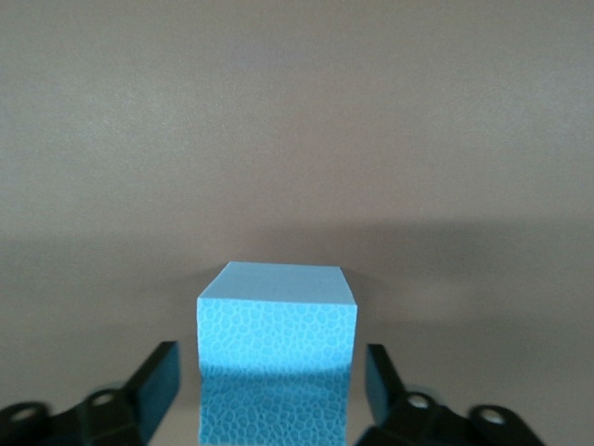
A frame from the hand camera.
**Question:** How far does the camera sit from the blue block (centimetres)?
**Answer:** 13.1

**Question:** how far away is the surface at (x=109, y=153) from the camera in this shot
Answer in centimetres.
**Answer:** 18.7

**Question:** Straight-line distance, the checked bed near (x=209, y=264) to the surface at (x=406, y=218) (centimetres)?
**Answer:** No checked bed in view.

